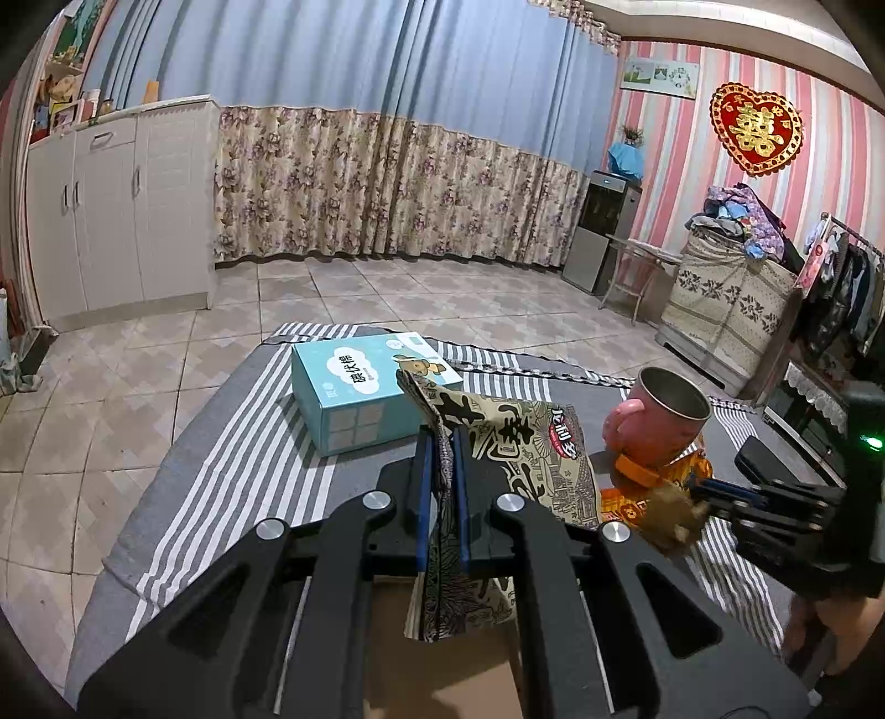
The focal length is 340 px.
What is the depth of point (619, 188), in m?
2.217
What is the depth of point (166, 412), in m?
0.735
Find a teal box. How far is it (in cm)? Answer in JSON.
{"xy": [352, 400], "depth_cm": 19.6}
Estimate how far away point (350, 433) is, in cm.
20.7
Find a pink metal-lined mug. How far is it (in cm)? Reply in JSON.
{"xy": [662, 415], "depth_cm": 21.9}
